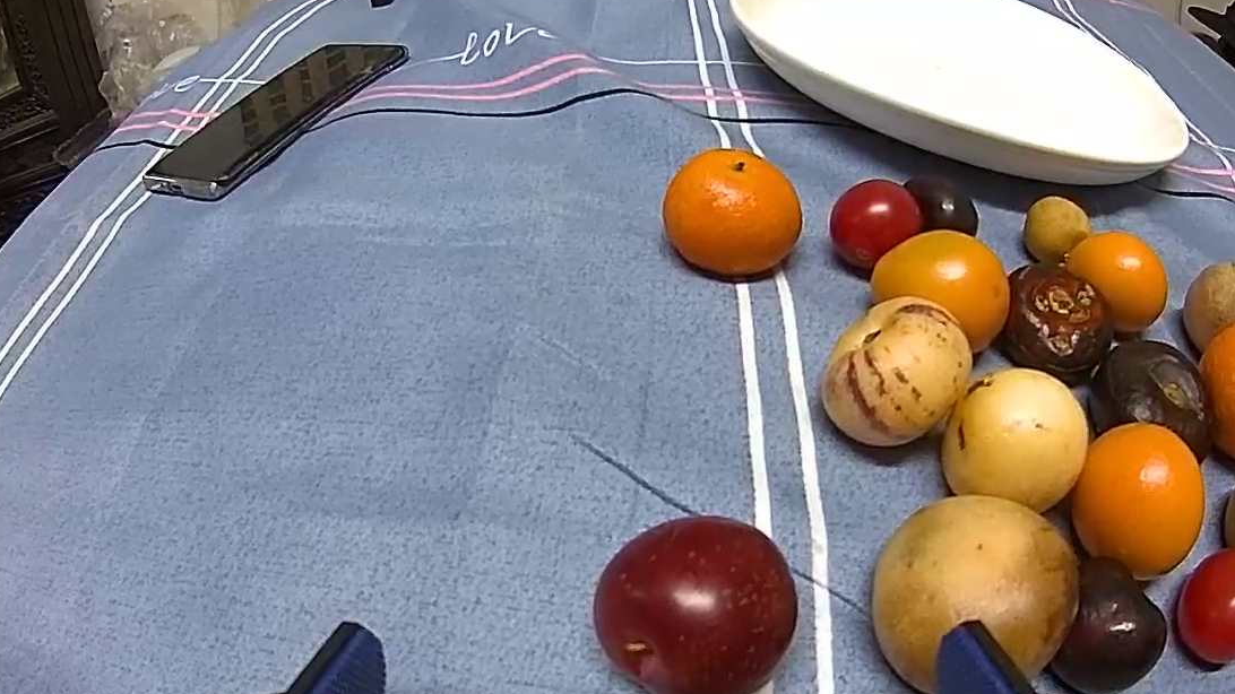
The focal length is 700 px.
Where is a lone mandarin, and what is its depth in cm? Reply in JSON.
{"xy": [732, 211], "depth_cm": 20.2}
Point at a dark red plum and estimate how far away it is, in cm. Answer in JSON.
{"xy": [694, 615], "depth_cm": 11.9}
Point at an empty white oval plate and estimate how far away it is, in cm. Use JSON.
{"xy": [952, 64], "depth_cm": 32.9}
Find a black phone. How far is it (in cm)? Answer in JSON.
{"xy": [279, 118], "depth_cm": 29.7}
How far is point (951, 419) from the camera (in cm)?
16.0
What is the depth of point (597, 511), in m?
0.167
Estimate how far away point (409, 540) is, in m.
0.162
